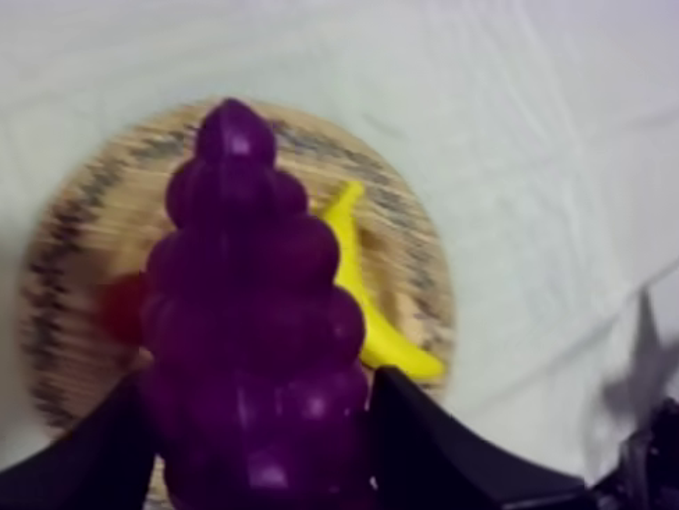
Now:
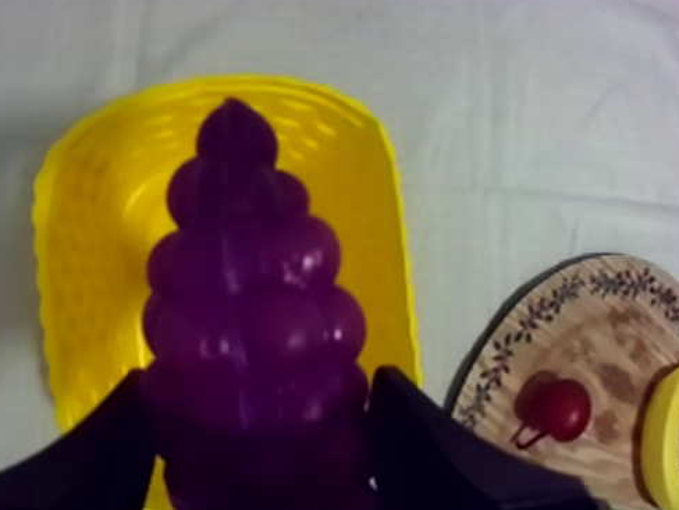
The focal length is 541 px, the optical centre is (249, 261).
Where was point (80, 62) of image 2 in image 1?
out of view
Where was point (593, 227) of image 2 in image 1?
[131, 99]
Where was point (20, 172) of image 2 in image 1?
out of view
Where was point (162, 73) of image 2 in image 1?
out of view
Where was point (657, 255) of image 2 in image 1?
[247, 90]
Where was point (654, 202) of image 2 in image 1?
[222, 36]
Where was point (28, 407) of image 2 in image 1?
out of view
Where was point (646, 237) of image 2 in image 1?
[220, 77]
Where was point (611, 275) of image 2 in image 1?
[166, 138]
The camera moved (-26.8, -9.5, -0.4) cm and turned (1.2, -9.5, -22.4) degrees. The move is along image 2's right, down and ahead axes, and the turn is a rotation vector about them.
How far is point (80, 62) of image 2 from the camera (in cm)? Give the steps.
In image 1: out of view, so can't triangulate
Estimated depth ≈ 37.7 cm
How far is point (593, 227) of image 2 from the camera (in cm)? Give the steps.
In image 1: (131, 99)
Lens distortion: too large to triangulate
Estimated depth ≈ 39.1 cm
